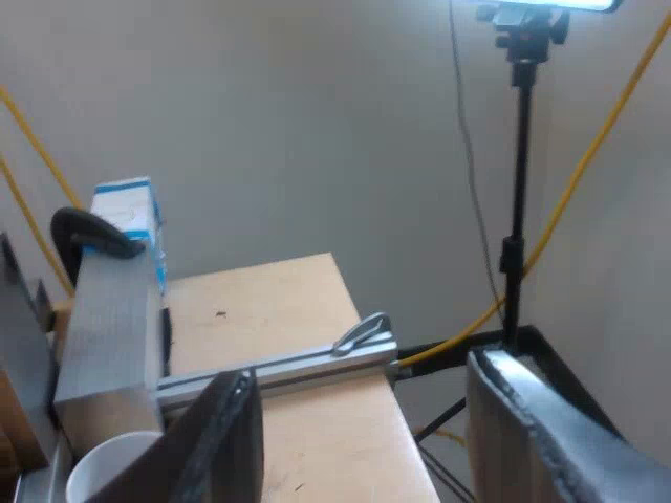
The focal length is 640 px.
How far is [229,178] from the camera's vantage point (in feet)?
4.741

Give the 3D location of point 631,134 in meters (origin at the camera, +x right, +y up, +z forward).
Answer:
(0.572, 0.256, 1.289)

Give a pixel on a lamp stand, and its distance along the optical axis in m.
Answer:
(518,210), 0.904 m

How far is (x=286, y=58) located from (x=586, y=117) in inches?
25.64

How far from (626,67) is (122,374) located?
1090mm

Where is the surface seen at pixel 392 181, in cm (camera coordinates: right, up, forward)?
(11.5, 19.6, 154.6)

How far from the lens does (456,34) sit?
1.405 meters

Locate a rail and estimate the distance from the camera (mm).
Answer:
(283, 365), 644 mm

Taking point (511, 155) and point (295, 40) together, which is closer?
point (295, 40)

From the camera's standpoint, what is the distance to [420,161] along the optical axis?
153.7cm

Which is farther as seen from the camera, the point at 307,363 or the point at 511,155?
the point at 511,155

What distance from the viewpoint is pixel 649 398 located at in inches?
55.60

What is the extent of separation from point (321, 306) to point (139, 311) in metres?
0.220

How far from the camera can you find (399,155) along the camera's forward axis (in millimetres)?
1516

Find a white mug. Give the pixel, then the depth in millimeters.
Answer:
(108,468), 483 millimeters

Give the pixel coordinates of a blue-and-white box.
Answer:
[131,221]

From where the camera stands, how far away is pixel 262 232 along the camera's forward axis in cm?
153.0

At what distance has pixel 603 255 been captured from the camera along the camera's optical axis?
1471mm

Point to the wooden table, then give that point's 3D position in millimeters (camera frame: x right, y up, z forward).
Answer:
(274, 304), at (-88, -52, 795)

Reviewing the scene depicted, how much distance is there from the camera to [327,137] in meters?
1.454

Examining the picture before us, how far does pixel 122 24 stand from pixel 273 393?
0.913 meters

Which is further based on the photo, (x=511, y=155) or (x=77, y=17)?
(x=511, y=155)

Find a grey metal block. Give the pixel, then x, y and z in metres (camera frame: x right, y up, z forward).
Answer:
(100,335), at (-0.239, -0.071, 0.630)
